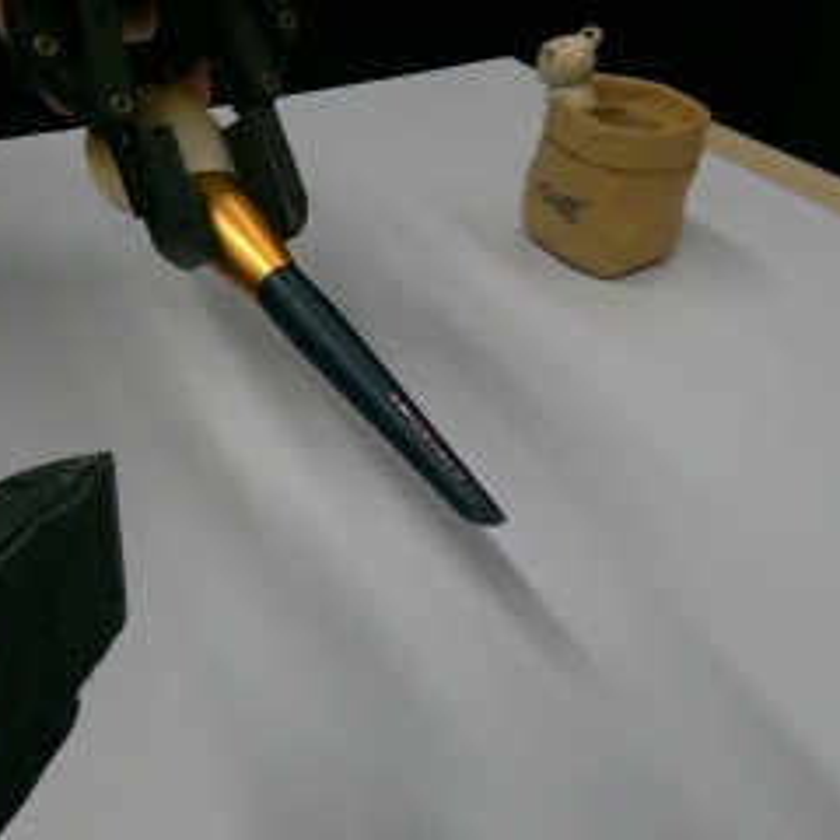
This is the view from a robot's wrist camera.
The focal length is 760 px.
**Question:** The gripper's maximum opening is 20 cm. Is the small tan pouch located at (x=621, y=148) too wide to go between the fingers? Answer yes or no.
**Answer:** no

**Question:** Across the image, toward the gold ferrule located at (x=253, y=253), which way does the small tan pouch located at (x=621, y=148) need to go? Left or right?
**Answer:** left

**Question:** versus the small tan pouch located at (x=621, y=148), is the gold ferrule located at (x=253, y=253) farther or closer in camera depth?
**Answer:** closer

